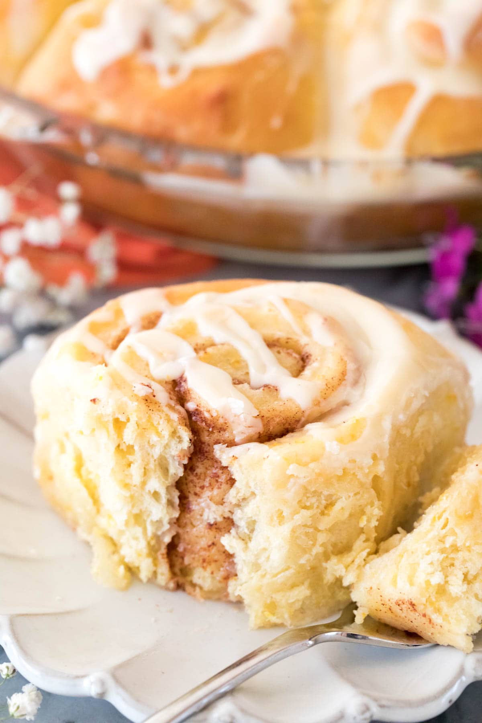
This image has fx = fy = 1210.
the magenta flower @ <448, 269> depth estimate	35 centimetres
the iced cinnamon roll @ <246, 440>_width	9 centimetres
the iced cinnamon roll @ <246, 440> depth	25 centimetres
